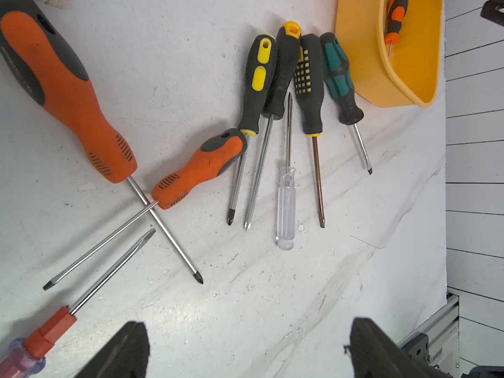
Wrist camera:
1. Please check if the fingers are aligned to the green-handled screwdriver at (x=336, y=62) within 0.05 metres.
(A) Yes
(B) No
(B)
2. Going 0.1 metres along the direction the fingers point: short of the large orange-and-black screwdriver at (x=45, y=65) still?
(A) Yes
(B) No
(B)
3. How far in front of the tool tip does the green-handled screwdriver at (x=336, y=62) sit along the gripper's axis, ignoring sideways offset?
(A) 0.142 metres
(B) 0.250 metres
(B)
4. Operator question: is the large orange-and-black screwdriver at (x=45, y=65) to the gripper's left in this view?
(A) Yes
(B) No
(A)
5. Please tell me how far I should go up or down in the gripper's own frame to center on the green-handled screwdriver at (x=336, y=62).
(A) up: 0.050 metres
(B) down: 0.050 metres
(A)
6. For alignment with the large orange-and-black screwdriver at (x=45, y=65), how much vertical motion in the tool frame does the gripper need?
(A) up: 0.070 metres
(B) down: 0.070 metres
(A)
